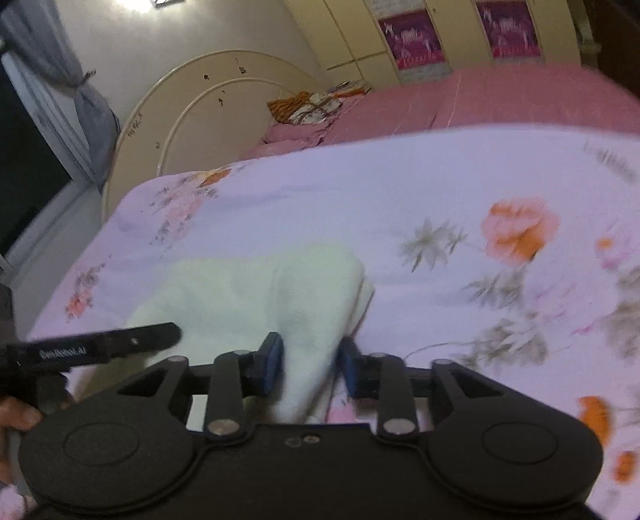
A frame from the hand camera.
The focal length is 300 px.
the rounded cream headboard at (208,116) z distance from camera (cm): 127.6
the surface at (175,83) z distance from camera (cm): 109.5
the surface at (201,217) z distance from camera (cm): 42.9
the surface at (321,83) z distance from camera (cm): 201.5
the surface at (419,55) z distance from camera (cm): 170.9
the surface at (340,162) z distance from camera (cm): 35.3
